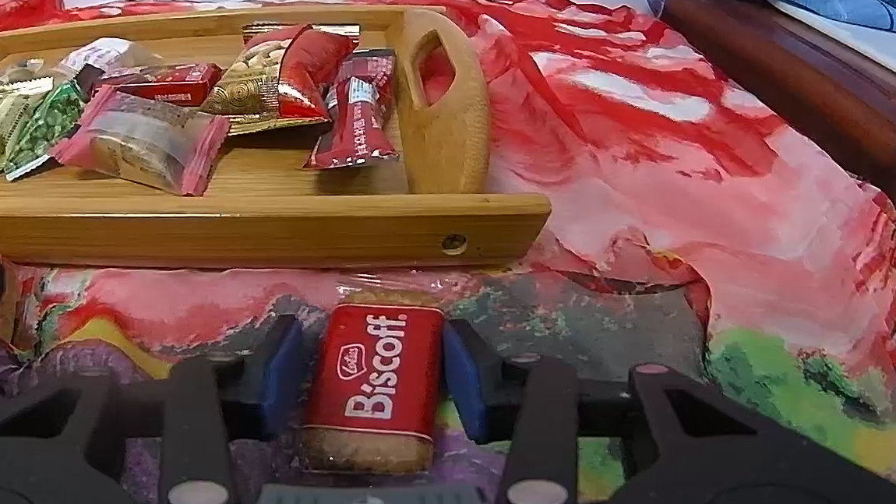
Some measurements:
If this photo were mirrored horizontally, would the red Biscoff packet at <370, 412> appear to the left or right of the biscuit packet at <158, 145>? Left
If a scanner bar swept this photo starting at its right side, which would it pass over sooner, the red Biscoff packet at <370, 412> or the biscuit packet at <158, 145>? The red Biscoff packet
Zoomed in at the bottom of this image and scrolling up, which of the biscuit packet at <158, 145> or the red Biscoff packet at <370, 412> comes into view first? The red Biscoff packet
